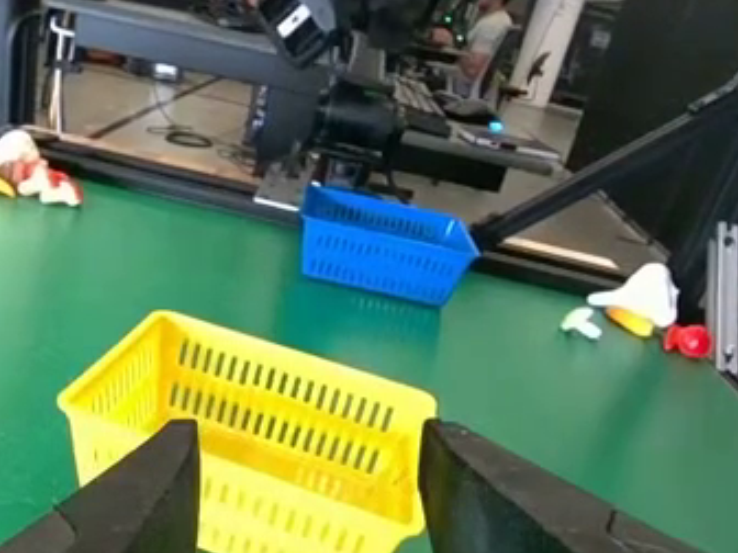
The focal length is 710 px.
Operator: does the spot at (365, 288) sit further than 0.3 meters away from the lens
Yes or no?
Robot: Yes.
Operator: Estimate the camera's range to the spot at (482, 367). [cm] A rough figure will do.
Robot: 58 centimeters.
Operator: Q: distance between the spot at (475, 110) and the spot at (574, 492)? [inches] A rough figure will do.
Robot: 62 inches.
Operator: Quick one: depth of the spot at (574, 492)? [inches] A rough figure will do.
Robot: 3 inches.
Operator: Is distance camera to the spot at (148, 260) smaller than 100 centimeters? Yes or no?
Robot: Yes.
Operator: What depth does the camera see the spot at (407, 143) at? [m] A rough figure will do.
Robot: 1.27 meters.
